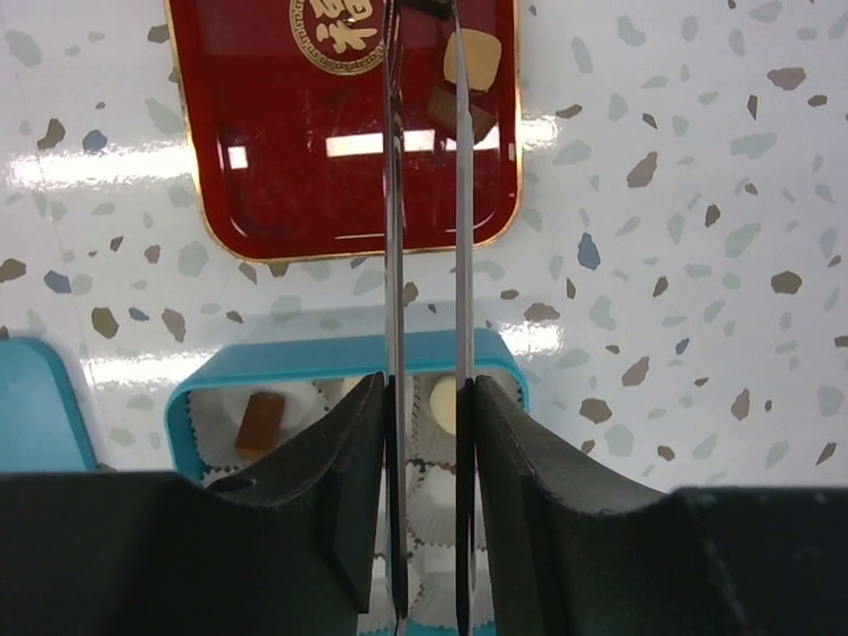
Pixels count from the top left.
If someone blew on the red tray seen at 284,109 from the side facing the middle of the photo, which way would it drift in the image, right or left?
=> left
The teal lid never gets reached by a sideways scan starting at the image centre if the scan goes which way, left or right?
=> right
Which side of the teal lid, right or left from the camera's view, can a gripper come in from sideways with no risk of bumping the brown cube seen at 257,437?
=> left
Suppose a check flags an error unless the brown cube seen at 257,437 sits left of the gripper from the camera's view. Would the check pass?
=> yes
